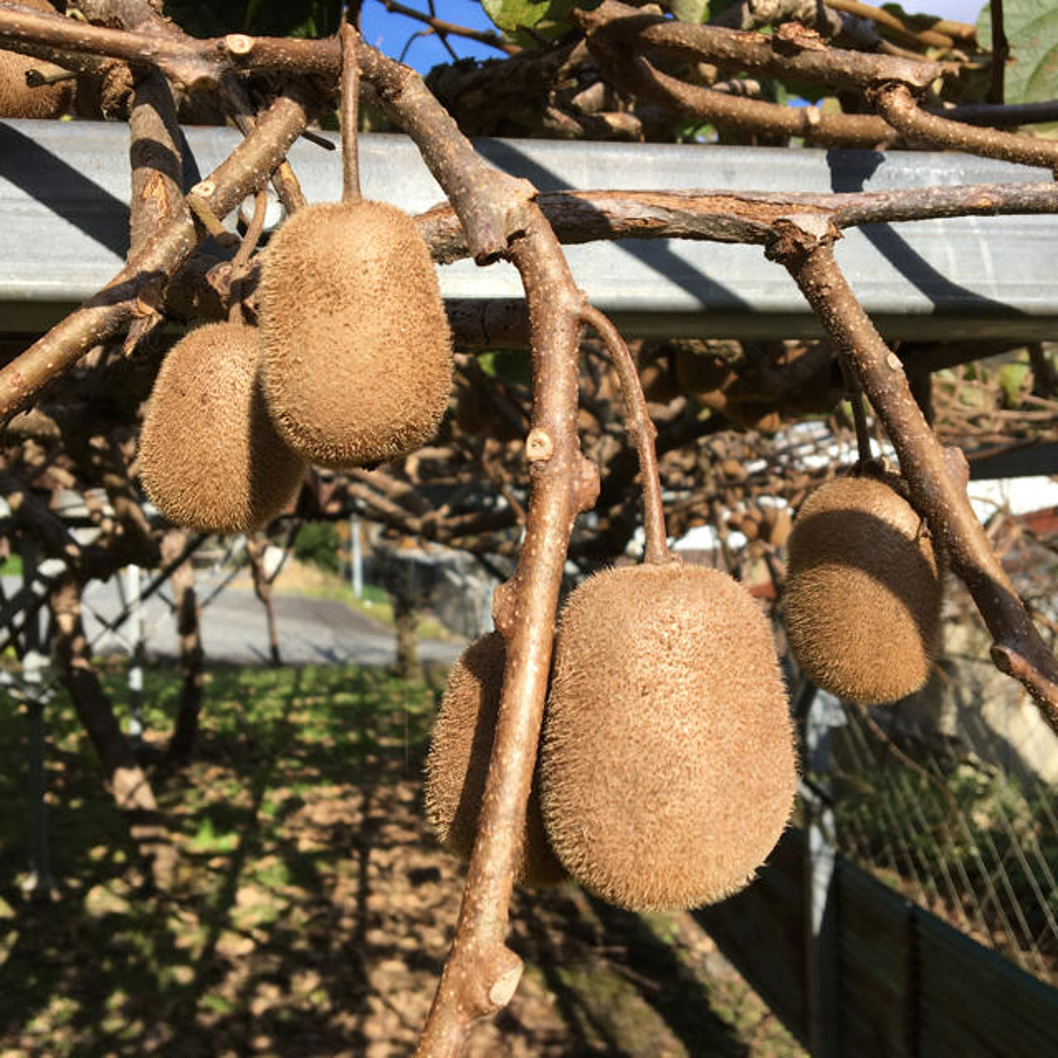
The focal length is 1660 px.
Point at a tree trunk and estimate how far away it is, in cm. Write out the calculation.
Position in the image: (106, 731)
Edges: (53, 589), (166, 886)
Size in pixels = sqrt((166 - 53)^2 + (886 - 589)^2) = 318 px
Physical size ≈ 91.5 cm
Depth = focal length * physical size / size in pixels = 1660 * 91.5 / 318 = 477.6 cm
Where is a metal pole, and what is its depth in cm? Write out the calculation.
Position in the image: (820, 875)
Edges: (814, 686), (824, 1057)
Size in pixels = sqrt((824 - 814)^2 + (1057 - 686)^2) = 371 px
Physical size ≈ 82.0 cm
Depth = focal length * physical size / size in pixels = 1660 * 82.0 / 371 = 366.9 cm
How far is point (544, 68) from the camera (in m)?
2.465
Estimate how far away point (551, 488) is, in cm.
175.0
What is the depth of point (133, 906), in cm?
452.7
